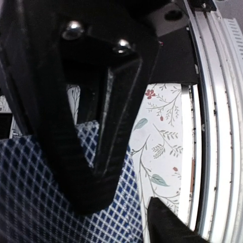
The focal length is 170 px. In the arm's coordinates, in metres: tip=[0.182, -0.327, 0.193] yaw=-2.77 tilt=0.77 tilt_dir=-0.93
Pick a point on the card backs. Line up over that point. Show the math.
Card backs: pixel (14, 202)
Spot straight below the gripper: (99, 206)
Gap right in the picture ≈ -0.012 m
Gap up in the picture ≈ 0.011 m
Picture right, in the arm's axes = (cos(yaw), sin(yaw)) = (cos(-2.77), sin(-2.77)) = (-0.932, -0.363)
Picture up, in the arm's axes = (-sin(yaw), cos(yaw)) = (0.363, -0.932)
Move = gap right × picture right + gap up × picture up = -0.012 × (-0.932, -0.363) + 0.011 × (0.363, -0.932) = (0.015, -0.006) m
New position = tip + move = (0.182, -0.327) + (0.015, -0.006) = (0.197, -0.333) m
Distance to move = √(0.015² + (-0.006)²) = 0.016 m
Lined up before the move (within 0.02 m)? 0.016 < 0.02, so yes
